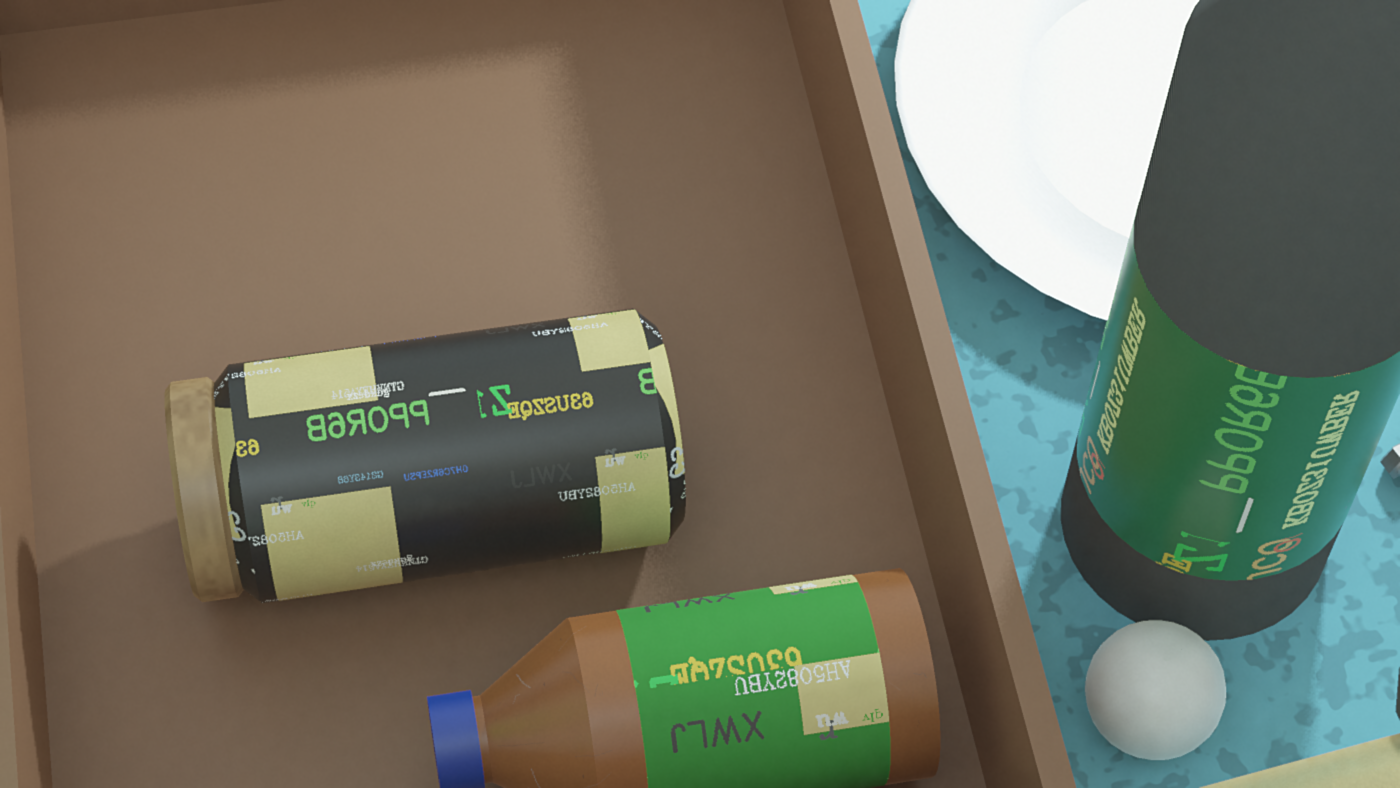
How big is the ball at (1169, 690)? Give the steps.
Physical size ~ 4.2 cm
Opposite edges: (1085, 690), (1225, 690)
Size in pixels = 1225 - 1085 = 140 px
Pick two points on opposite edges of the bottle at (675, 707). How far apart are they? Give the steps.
Physical size ~ 14.7 cm
Opposite edges: (433, 743), (933, 670)
Size in pixels = sqrt((933 - 433)**2 + (743 - 670)**2) = 505 px
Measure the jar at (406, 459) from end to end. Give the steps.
Physical size ~ 15.2 cm
Opposite edges: (174, 493), (678, 421)
Size in pixels = sqrt((678 - 174)**2 + (493 - 421)**2) = 509 px
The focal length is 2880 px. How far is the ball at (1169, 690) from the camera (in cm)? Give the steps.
Depth = focal length * physical size / size in pixels = 2880 * 4.2 / 140 = 86.4 cm
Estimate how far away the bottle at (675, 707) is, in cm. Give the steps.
Depth = focal length * physical size / size in pixels = 2880 * 14.7 / 505 = 83.8 cm
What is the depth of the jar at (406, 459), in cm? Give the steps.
Depth = focal length * physical size / size in pixels = 2880 * 15.2 / 509 = 86.0 cm
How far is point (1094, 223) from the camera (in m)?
1.000
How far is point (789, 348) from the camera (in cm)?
97.0
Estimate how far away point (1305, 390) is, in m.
0.793
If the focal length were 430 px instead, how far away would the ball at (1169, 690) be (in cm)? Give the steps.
Depth = focal length * physical size / size in pixels = 430 * 4.2 / 140 = 12.9 cm
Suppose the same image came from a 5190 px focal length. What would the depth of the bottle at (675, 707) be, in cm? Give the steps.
Depth = focal length * physical size / size in pixels = 5190 * 14.7 / 505 = 151.1 cm
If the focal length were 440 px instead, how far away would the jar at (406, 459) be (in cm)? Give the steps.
Depth = focal length * physical size / size in pixels = 440 * 15.2 / 509 = 13.1 cm
